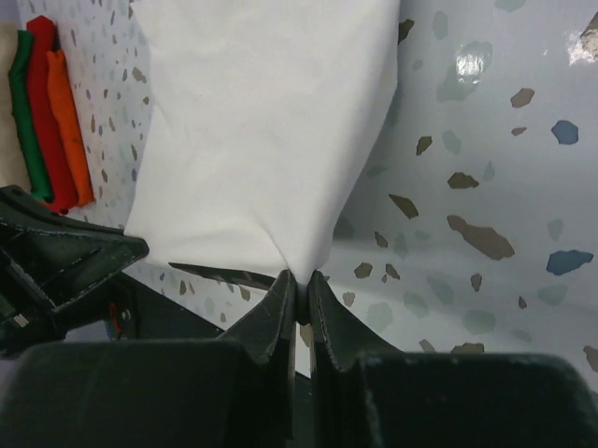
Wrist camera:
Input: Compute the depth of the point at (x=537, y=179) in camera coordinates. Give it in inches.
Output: 5.6 inches.
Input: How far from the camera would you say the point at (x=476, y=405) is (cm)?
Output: 3.0 centimeters.
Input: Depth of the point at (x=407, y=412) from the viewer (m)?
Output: 0.030 meters.
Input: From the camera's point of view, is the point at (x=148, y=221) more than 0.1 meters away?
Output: Yes.
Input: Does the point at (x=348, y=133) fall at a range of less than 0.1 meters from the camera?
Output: No.
